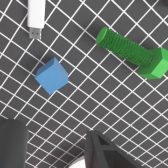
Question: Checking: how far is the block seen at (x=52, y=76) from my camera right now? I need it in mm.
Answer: Around 177 mm

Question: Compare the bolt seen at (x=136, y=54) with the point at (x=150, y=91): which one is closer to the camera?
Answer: The bolt seen at (x=136, y=54)

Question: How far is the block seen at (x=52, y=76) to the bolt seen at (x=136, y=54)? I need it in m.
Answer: Around 0.091 m

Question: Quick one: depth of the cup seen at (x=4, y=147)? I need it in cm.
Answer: Around 17.5 cm

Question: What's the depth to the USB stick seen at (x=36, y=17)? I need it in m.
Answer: Around 0.166 m

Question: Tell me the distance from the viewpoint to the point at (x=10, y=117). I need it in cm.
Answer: Around 22.5 cm

